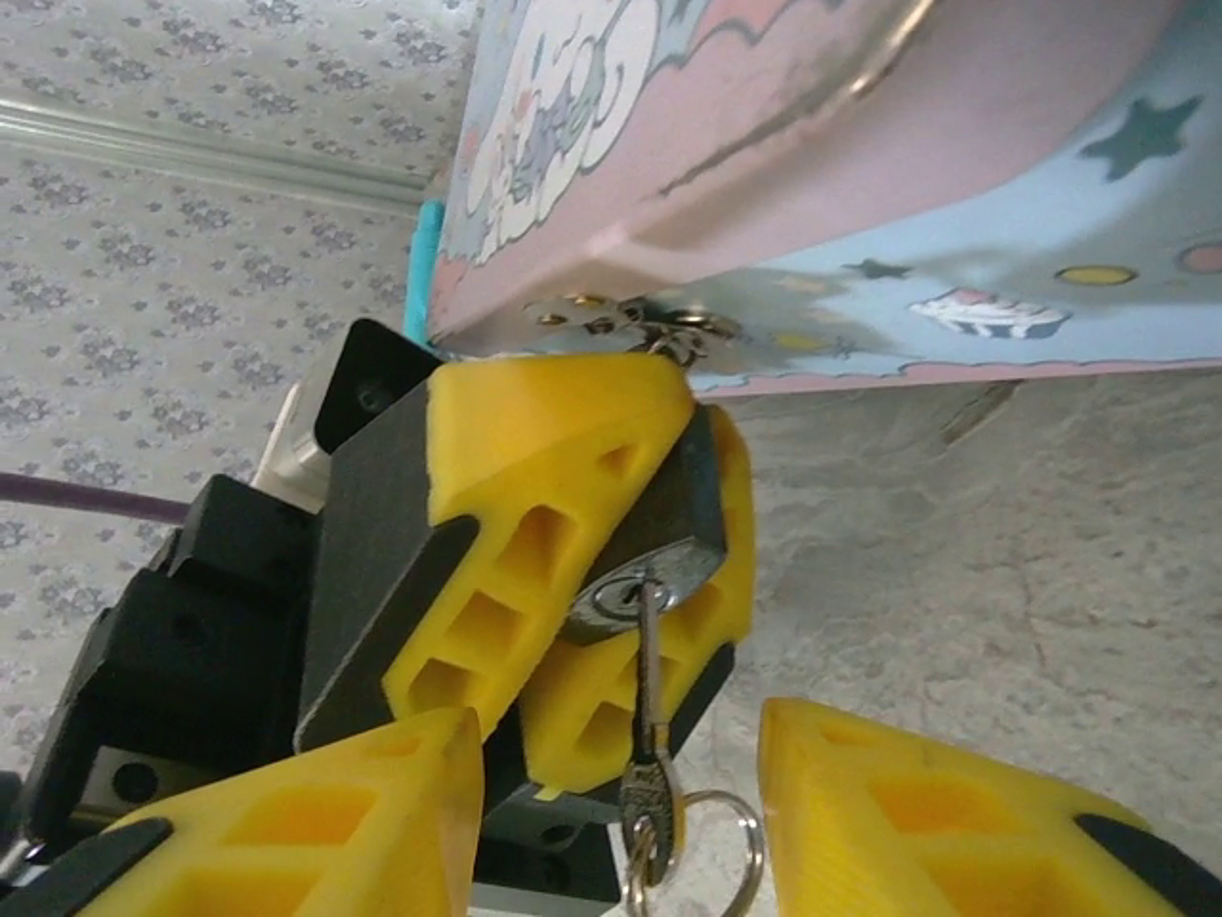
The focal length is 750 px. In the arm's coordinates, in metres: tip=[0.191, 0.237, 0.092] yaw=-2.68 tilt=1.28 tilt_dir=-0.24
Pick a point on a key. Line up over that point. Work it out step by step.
Key: pixel (648, 660)
Where the gripper would land: (1062, 707)
Gap right in the picture ≈ -0.009 m
Gap up in the picture ≈ 0.010 m
Picture right, in the arm's axes = (cos(yaw), sin(yaw)) = (cos(-2.68), sin(-2.68)) = (-0.895, -0.445)
Picture up, in the arm's axes = (-sin(yaw), cos(yaw)) = (0.445, -0.895)
Move = gap right × picture right + gap up × picture up = -0.009 × (-0.895, -0.445) + 0.010 × (0.445, -0.895) = (0.013, -0.005) m
Target = tip + move = (0.191, 0.237) + (0.013, -0.005) = (0.204, 0.232) m
Distance to move = √(0.013² + (-0.005)²) = 0.014 m
Lined up to begin with (within 0.02 m)? 0.014 < 0.02, so yes
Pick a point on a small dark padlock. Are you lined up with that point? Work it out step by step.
Small dark padlock: pixel (686, 501)
Where the gripper would land: (1062, 707)
Gap right in the picture ≈ 0.004 m
Gap up in the picture ≈ 0.030 m
Picture right, in the arm's axes = (cos(yaw), sin(yaw)) = (cos(-2.68), sin(-2.68)) = (-0.895, -0.445)
Picture up, in the arm's axes = (-sin(yaw), cos(yaw)) = (0.445, -0.895)
Move = gap right × picture right + gap up × picture up = 0.004 × (-0.895, -0.445) + 0.030 × (0.445, -0.895) = (0.010, -0.029) m
Target = tip + move = (0.191, 0.237) + (0.010, -0.029) = (0.201, 0.208) m
Distance to move = √(0.010² + (-0.029)²) = 0.031 m
Lined up (within 0.02 m)? 0.031 ≥ 0.02, so no
